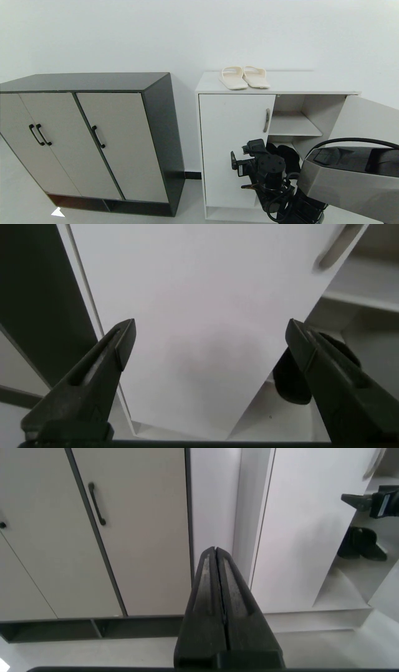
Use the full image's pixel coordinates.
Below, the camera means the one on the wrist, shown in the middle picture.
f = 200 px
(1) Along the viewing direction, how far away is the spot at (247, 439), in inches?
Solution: 19.5 in, roughly.
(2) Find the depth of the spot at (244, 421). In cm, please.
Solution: The depth is 51.2 cm.
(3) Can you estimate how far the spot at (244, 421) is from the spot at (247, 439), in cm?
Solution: Around 4.2 cm, point to point.
